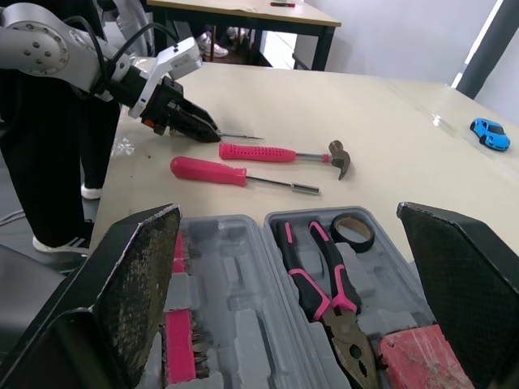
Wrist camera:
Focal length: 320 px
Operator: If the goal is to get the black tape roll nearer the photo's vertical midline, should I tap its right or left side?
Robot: Right
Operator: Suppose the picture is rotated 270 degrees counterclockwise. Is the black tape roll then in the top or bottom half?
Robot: Bottom
